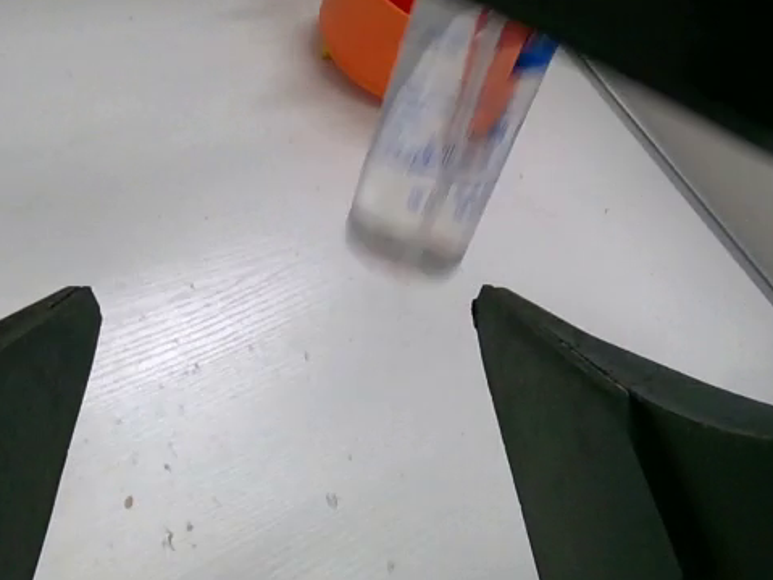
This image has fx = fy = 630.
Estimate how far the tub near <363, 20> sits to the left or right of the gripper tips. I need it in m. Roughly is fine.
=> Right 0.05 m.
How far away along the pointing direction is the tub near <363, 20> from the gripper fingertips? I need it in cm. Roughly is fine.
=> 33 cm.
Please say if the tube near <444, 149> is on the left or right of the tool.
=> Right.
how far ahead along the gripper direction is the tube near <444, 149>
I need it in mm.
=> 16 mm.
